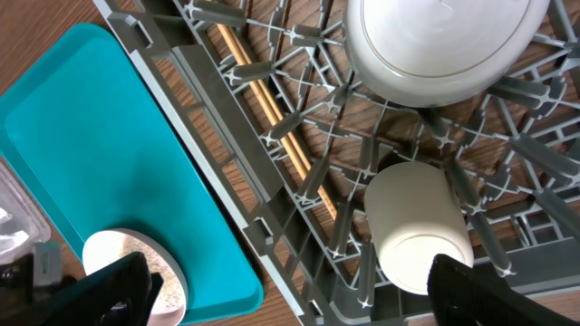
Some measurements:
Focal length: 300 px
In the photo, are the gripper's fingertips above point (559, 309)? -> Yes.
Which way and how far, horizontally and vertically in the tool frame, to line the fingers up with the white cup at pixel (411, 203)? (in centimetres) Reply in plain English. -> It's 8.2 cm right and 3.5 cm down in the gripper's frame.
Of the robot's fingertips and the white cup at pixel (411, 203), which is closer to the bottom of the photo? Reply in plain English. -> The robot's fingertips are closer to the bottom edge than the white cup at pixel (411, 203).
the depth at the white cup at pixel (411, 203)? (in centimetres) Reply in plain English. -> Its depth is about 19.5 cm.
